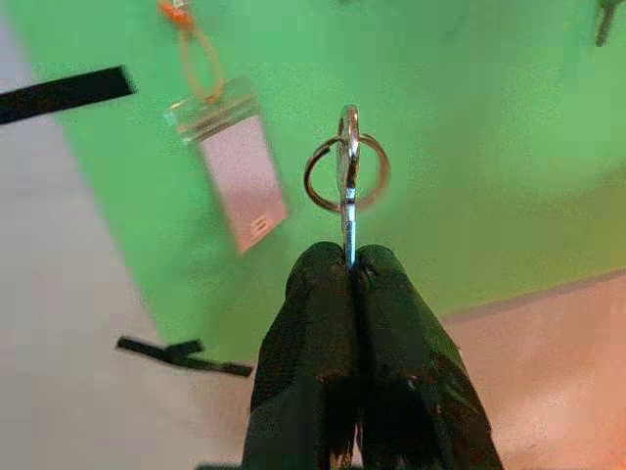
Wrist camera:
Query: Point (405, 19) — depth (m)?
Result: 0.250 meters
Query: Report the depth value at point (589, 136). (Unit: m)
Result: 0.314 meters
Query: Tell me the distance between the camera and point (278, 229). (Unit: m)
Result: 0.304 meters
Query: Estimate how far from the lens point (541, 396) is. (Unit: m)
Result: 0.508 meters
Query: Seen from the camera, which is farther off, point (392, 302) or point (121, 331)?
Result: Point (121, 331)
